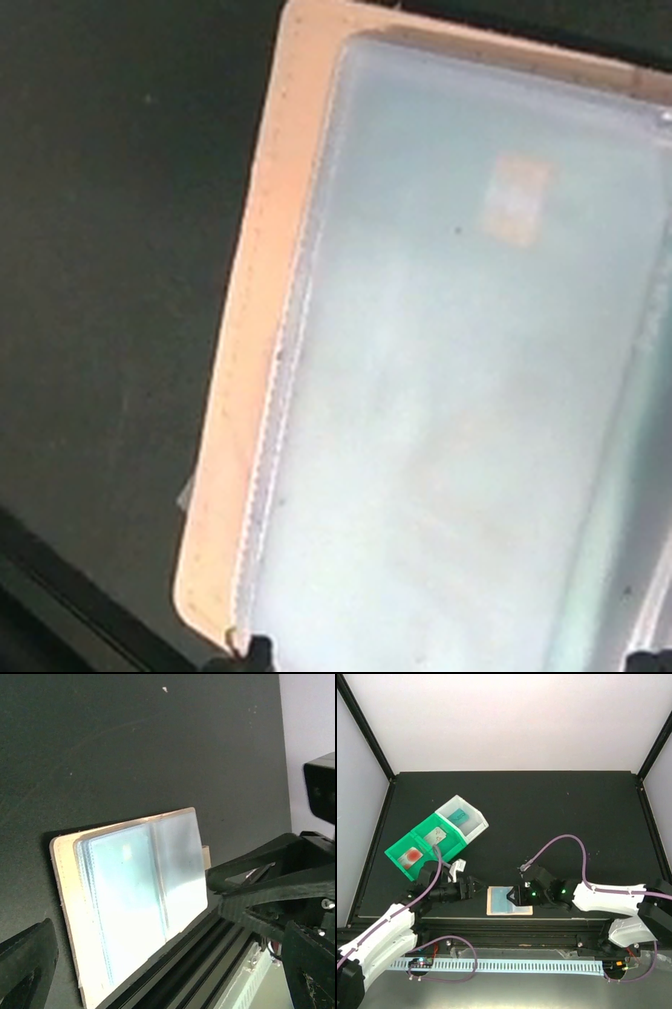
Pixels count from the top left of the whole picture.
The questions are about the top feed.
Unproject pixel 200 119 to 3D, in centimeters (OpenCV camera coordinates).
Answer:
(-2.2, -3.6, 19.0)

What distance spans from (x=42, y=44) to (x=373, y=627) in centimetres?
13.0

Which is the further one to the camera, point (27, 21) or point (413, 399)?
point (27, 21)

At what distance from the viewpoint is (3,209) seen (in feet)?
0.762

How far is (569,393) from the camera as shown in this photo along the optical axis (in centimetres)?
13.5

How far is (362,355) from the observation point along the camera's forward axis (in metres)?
0.158

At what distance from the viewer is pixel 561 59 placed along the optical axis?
0.141m

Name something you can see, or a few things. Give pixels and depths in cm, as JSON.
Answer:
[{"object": "teal credit card", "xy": [468, 404], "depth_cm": 14.5}]

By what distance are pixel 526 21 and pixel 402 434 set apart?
0.188 ft

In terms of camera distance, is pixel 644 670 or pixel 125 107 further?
pixel 125 107

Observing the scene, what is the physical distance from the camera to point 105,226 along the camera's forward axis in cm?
20.9

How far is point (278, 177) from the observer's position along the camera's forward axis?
6.70 inches

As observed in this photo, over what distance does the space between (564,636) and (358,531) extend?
0.035 metres

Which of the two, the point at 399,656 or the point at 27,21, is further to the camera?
the point at 27,21

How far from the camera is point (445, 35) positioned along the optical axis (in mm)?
152

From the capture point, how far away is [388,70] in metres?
0.152

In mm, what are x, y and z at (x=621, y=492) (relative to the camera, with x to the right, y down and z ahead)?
(34, 18, 131)
